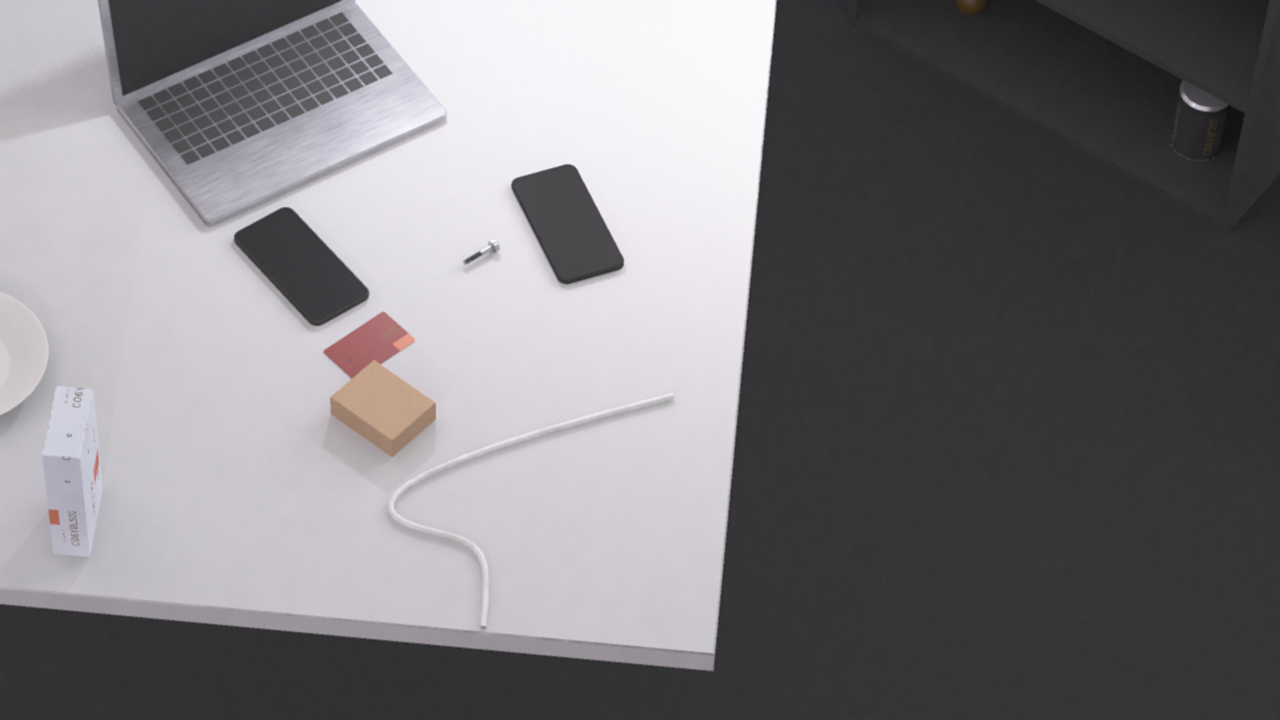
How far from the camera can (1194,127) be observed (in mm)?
5948

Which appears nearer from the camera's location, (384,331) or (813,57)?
(384,331)

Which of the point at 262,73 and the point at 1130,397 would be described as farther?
the point at 1130,397

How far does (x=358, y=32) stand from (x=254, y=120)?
17.6 centimetres

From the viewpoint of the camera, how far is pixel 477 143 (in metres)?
4.79

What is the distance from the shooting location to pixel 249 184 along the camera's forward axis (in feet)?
15.48

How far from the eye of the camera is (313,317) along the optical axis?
4.61 meters

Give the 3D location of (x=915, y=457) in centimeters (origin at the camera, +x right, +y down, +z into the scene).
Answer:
(36.2, 12.8, 566.7)

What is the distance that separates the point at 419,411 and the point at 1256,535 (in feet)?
4.99

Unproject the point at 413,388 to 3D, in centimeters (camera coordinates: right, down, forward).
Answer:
(-23.8, 3.0, 452.4)

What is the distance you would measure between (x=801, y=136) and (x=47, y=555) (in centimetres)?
188.8

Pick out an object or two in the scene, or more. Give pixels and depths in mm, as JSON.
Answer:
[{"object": "phone", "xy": [301, 266], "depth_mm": 4652}, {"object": "box", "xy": [383, 408], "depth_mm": 4505}]

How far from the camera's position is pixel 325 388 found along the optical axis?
4.56 meters

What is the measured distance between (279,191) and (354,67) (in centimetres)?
20.0

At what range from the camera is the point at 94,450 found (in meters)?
4.38

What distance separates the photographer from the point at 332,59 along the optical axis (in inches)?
190.55

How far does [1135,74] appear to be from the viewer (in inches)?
240.26
